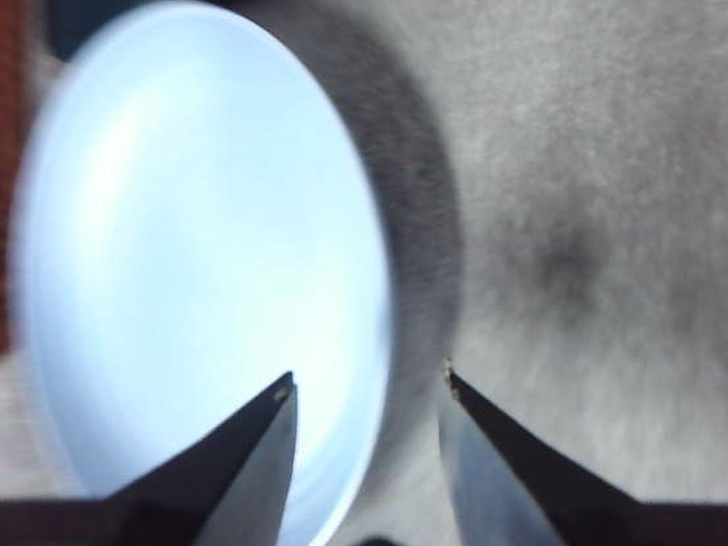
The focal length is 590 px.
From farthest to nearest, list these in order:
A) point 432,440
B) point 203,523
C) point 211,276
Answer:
point 211,276, point 432,440, point 203,523

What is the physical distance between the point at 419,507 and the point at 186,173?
145 mm

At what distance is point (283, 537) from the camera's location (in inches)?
6.98

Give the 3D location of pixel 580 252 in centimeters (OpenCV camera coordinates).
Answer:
(5.4, -0.5, 14.6)

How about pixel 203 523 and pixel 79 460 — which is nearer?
pixel 203 523

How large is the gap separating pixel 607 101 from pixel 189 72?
138mm

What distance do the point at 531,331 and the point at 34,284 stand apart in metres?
0.20

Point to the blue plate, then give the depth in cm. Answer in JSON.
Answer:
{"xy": [189, 276], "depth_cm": 22.8}

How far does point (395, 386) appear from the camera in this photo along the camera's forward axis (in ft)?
0.60

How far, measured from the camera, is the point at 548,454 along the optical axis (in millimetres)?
93

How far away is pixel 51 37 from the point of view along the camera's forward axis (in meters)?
0.28

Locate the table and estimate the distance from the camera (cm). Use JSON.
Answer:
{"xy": [621, 171], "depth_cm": 14.0}

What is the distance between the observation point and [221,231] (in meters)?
0.22

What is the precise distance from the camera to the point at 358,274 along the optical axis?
179 millimetres

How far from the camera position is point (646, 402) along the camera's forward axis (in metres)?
0.14

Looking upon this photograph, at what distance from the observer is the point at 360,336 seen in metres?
0.18

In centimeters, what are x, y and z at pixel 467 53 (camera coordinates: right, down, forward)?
(2.8, -6.0, 16.2)

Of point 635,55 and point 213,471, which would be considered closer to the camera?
point 213,471

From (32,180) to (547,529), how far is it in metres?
0.24
